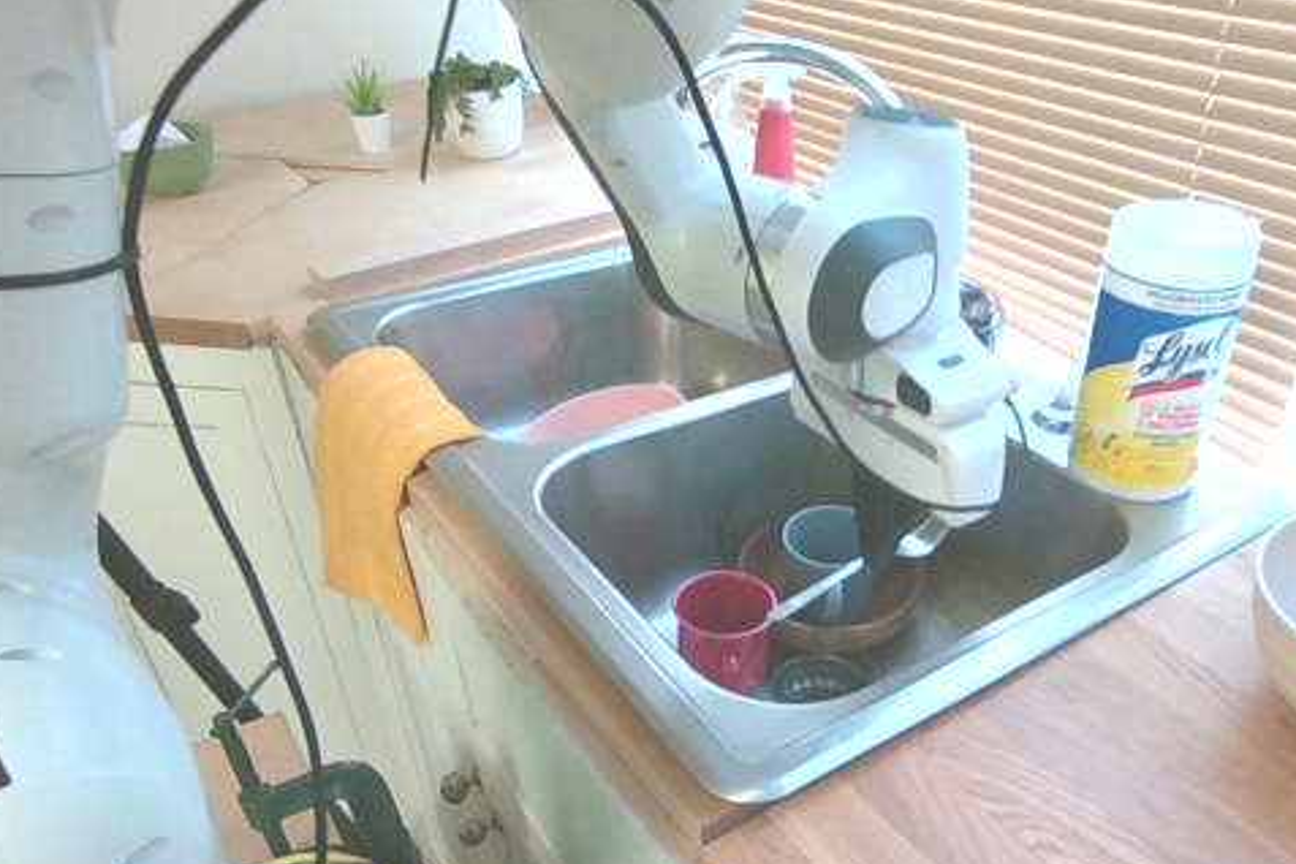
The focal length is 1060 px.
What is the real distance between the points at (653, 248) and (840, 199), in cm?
11.8
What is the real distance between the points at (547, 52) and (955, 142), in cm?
27.6
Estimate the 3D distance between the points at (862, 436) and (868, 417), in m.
0.02
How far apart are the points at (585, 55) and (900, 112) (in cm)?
24.6
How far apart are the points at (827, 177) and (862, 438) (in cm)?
21.7
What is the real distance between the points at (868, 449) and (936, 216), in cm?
19.1
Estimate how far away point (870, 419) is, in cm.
75.5
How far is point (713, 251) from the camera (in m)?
0.61
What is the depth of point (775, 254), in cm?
58.7
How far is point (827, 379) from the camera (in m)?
0.79
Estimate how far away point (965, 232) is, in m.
0.66
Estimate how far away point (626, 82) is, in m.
0.43
